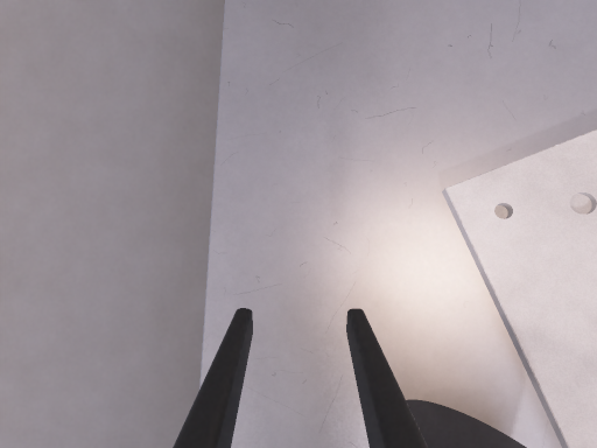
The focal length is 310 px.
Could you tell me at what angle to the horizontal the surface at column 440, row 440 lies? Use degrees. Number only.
90
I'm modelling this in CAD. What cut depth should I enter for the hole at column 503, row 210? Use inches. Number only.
0.3
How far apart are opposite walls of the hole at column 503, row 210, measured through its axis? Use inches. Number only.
0.4
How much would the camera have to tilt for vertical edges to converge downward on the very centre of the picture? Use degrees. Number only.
16
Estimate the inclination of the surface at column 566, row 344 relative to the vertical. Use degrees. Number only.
90
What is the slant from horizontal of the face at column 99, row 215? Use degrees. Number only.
90
